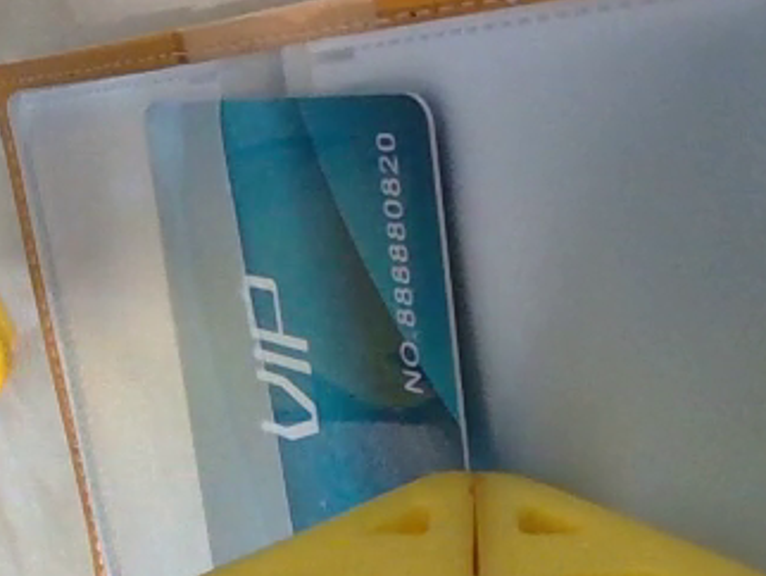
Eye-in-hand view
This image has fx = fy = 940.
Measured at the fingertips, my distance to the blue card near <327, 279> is 3.0 cm.
